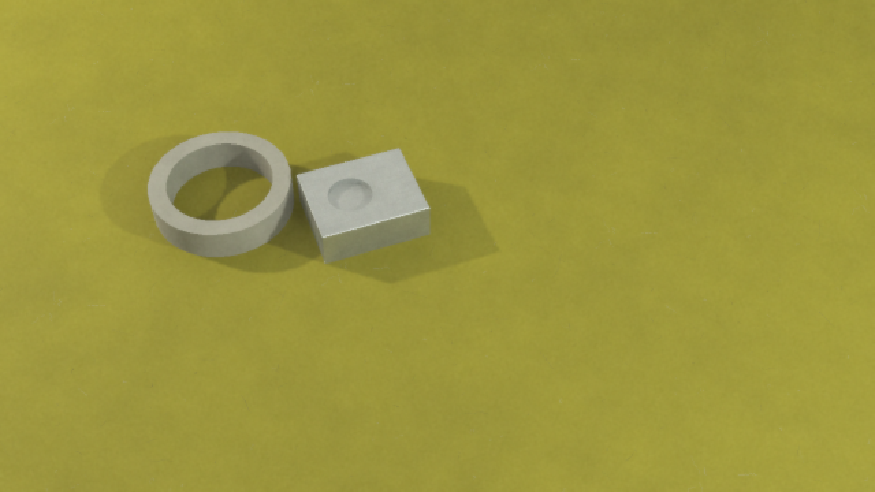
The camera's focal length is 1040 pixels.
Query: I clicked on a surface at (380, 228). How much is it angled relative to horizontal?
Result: About 89 degrees.
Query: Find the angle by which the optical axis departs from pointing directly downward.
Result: About 40 degrees.
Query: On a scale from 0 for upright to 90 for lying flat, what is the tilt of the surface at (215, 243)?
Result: About 0 degrees.
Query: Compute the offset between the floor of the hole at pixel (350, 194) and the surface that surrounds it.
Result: About 0.5 cm.
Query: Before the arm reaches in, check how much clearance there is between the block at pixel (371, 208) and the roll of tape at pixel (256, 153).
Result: About 0.4 cm.
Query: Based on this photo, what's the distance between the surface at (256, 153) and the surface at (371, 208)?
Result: About 10.6 cm.
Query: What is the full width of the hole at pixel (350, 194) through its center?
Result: About 3.2 cm.
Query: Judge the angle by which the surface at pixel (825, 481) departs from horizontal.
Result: About 0 degrees.
